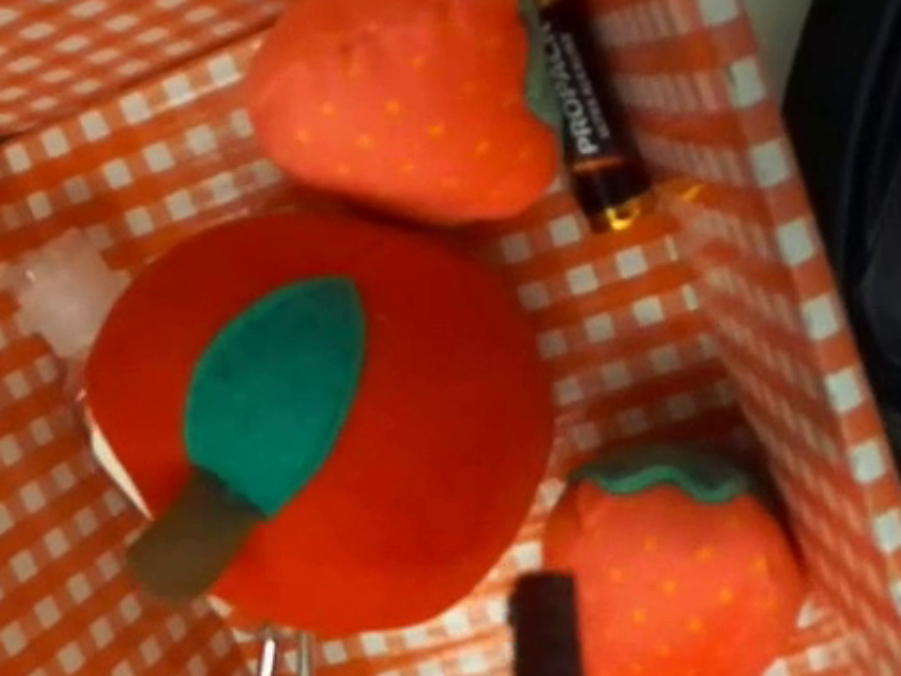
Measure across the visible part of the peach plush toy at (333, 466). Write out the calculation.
Real size: about 7.5 cm
Edge pixels: (267, 214), (377, 631)
Size in the image = sqrt((377 - 267)^2 + (631 - 214)^2) = 431 px
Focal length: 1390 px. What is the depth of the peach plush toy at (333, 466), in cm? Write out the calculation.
Distance from the camera = focal length * real size / size in the image = 1390 * 7.5 / 431 = 24.2 cm
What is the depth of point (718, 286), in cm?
24.5
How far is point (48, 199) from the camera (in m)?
0.302
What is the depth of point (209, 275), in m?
0.232
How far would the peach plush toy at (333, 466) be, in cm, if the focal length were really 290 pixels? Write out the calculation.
Distance from the camera = focal length * real size / size in the image = 290 * 7.5 / 431 = 5.0 cm
